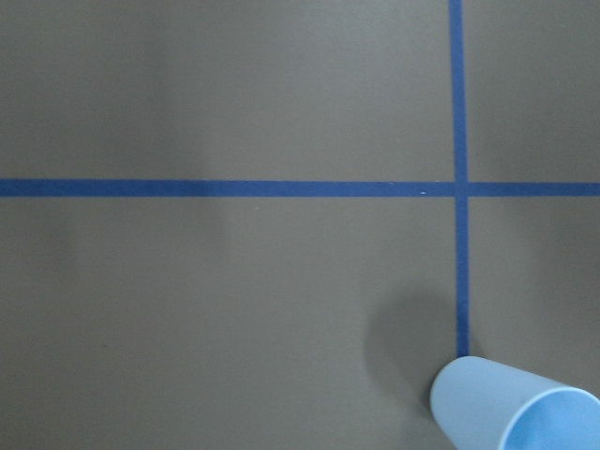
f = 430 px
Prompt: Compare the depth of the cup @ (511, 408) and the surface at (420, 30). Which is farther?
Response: The surface at (420, 30)

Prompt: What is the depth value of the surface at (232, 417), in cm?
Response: Roughly 27.4 cm

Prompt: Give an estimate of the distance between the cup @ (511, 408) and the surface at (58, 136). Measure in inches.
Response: Roughly 11.4 in

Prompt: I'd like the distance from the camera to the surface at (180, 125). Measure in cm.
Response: Roughly 25.9 cm

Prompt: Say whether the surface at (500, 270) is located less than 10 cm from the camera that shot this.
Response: No

